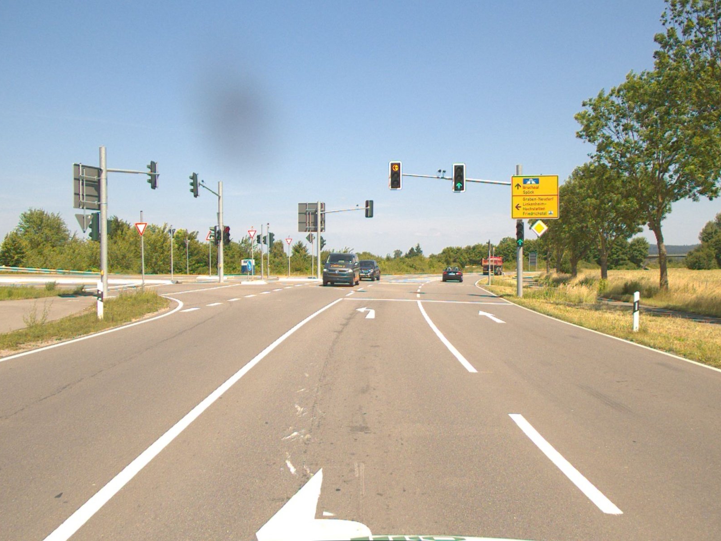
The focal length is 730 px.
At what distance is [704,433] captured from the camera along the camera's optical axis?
6884 mm

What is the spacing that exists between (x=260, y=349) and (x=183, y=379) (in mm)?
3312

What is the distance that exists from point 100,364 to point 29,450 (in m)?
5.01

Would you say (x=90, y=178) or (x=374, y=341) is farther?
(x=90, y=178)

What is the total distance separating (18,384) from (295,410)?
380 centimetres

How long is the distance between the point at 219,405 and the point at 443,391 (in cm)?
271

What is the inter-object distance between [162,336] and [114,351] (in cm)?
250

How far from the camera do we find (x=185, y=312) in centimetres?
2193

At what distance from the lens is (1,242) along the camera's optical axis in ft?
230

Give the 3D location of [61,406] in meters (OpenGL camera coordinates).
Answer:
(-3.13, -1.36, -7.67)

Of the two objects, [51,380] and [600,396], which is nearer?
[600,396]

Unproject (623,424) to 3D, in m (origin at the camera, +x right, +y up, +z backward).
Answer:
(2.61, -1.45, -7.19)

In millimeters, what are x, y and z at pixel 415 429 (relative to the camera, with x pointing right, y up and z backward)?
(513, -1412, -6797)

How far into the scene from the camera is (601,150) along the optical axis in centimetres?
4296

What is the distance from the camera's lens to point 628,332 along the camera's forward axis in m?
17.4

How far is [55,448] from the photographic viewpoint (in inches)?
236

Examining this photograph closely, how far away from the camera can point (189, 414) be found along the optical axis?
7401 millimetres

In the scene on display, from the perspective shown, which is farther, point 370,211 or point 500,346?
point 370,211

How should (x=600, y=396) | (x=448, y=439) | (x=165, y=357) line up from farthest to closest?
(x=165, y=357) > (x=600, y=396) > (x=448, y=439)

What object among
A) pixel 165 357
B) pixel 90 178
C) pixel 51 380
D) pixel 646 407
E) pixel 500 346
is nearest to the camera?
pixel 646 407

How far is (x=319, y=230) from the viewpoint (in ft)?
195

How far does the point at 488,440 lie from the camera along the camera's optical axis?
646cm

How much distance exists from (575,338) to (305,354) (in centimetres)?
665
